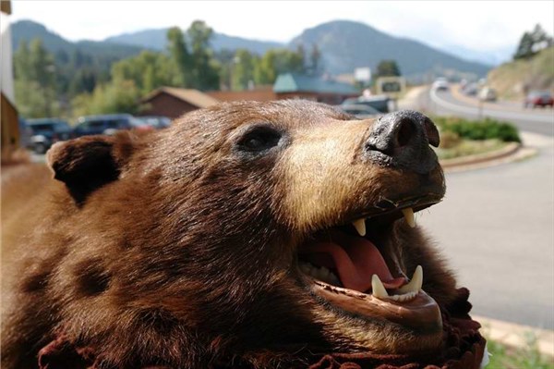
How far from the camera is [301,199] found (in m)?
1.80

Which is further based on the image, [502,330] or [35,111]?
[35,111]

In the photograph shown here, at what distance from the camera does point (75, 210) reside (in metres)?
2.27

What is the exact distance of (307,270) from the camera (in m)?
1.87

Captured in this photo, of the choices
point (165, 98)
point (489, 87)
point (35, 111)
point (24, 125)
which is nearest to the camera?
point (24, 125)

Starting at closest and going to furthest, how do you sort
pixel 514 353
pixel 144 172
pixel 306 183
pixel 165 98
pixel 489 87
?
1. pixel 306 183
2. pixel 144 172
3. pixel 514 353
4. pixel 165 98
5. pixel 489 87

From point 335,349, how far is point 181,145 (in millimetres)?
937

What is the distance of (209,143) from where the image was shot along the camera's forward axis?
207 cm

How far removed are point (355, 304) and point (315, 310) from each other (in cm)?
14

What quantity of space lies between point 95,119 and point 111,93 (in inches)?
857

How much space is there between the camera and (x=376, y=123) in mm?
1643

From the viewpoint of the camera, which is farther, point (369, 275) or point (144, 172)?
point (144, 172)

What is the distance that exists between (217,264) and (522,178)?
11.3 metres

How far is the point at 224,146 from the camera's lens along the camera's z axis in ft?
6.68

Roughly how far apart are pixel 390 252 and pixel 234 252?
529 millimetres

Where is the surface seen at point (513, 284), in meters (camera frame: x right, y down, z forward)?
(2.11, 0.89, 5.09)

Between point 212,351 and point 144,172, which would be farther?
point 144,172

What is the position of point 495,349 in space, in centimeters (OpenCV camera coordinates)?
(134, 101, 350)

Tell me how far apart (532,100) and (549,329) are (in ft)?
145

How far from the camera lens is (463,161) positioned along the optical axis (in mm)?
14945

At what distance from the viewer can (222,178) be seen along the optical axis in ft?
6.52

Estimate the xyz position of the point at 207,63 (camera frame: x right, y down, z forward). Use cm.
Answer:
(-800, -1388, 6562)

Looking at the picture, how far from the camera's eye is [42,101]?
189 ft
